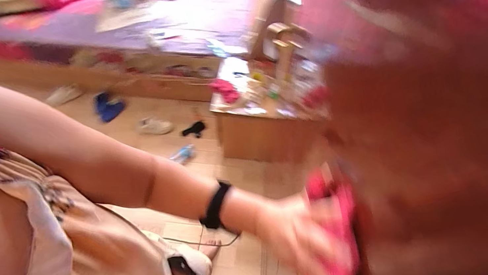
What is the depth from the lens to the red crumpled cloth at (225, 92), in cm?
131.5
